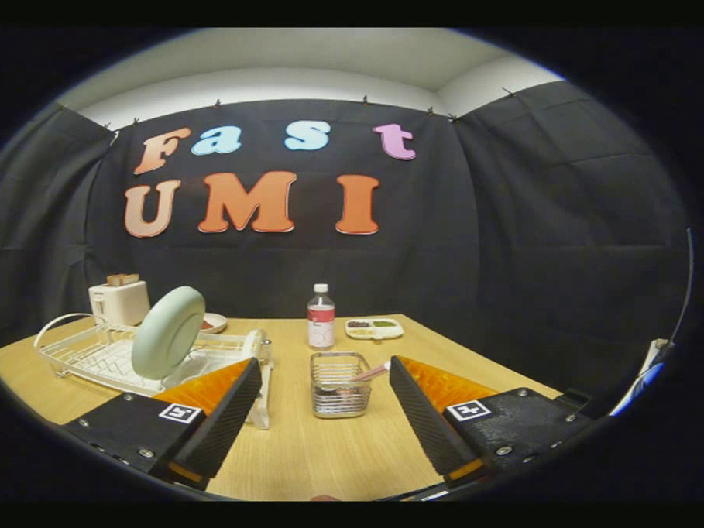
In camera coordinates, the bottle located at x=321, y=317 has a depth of 57.0 cm.
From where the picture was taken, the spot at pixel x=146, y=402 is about 7.0 cm away.
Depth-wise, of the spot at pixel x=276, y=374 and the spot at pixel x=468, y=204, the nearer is the spot at pixel x=276, y=374.
